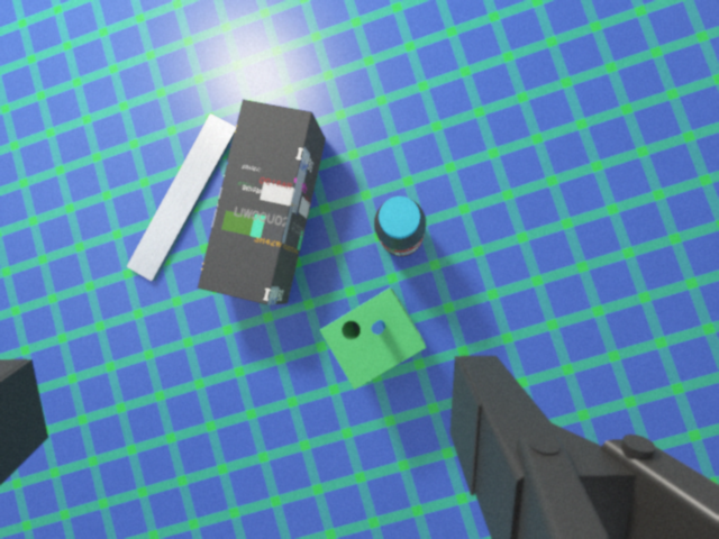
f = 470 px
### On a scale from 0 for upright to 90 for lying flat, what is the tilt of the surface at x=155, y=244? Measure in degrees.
90 degrees

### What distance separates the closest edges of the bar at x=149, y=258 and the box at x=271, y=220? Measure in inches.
1 inch

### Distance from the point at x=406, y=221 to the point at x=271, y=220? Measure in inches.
5 inches

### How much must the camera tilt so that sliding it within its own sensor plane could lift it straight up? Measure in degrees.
83 degrees

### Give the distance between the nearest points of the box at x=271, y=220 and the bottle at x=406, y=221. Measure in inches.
3 inches

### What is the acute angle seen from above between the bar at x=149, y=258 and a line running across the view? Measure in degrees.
61 degrees

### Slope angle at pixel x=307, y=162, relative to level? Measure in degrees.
90 degrees

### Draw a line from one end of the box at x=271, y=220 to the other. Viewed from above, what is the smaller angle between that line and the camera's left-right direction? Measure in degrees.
77 degrees

